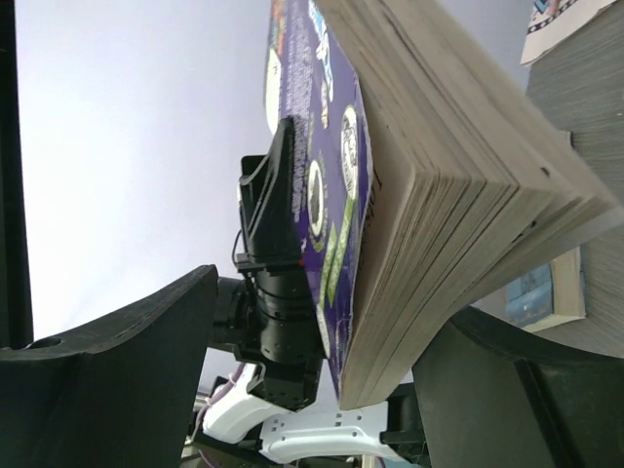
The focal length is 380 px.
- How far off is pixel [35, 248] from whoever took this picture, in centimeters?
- Around 75.1 cm.
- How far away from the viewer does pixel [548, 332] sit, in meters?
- Somewhere near 0.411 m.
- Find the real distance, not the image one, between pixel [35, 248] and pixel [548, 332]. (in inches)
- Approximately 34.7 in.
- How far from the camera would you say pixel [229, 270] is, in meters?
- Approximately 0.712 m.
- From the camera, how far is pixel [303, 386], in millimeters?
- The depth is 331 mm.
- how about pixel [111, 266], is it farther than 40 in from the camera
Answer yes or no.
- No
